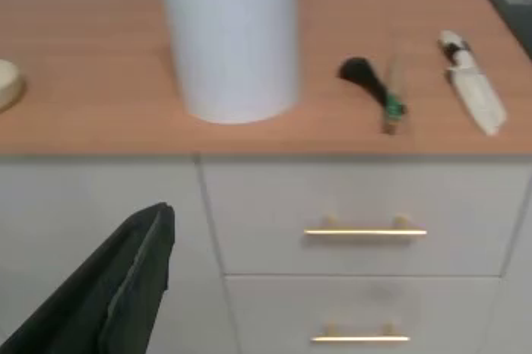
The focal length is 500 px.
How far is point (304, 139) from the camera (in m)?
0.512
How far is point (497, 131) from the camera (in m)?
0.516
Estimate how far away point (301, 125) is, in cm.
52.9
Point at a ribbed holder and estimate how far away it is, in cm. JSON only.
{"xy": [228, 40], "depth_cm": 47.0}
